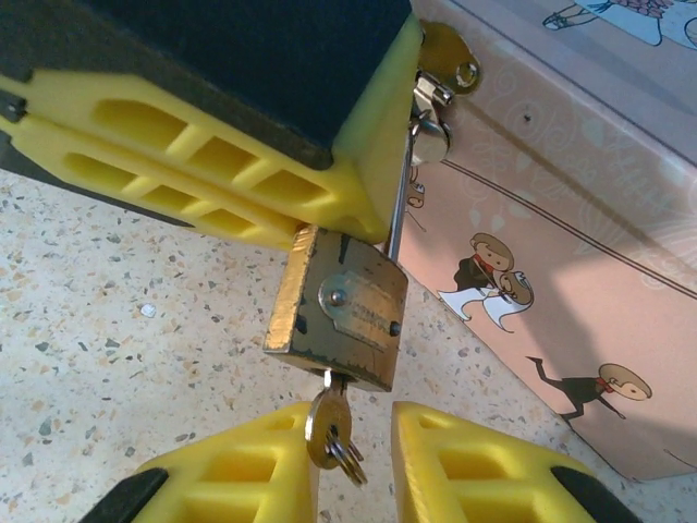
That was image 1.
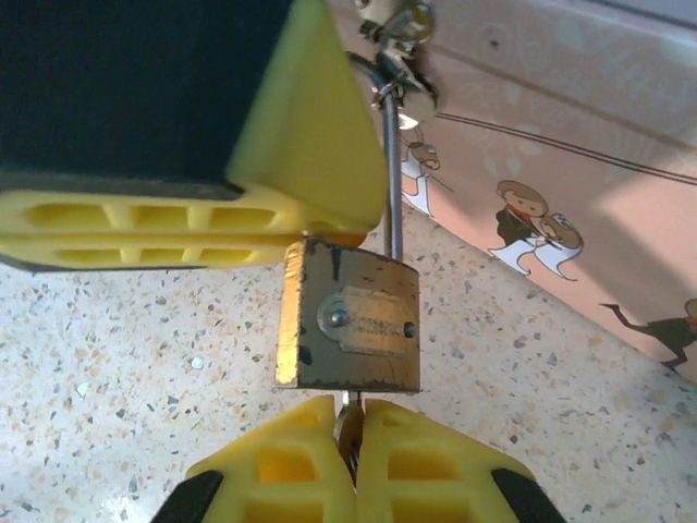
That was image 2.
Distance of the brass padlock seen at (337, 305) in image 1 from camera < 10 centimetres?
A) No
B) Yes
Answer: B
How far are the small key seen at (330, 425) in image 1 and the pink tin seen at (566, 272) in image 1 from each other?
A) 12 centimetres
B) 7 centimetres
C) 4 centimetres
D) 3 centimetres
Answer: B
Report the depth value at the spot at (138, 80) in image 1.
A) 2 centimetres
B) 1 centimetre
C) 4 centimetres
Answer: C
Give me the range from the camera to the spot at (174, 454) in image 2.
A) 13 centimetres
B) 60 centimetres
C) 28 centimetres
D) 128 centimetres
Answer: A
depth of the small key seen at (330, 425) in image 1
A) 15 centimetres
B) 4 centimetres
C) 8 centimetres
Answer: C
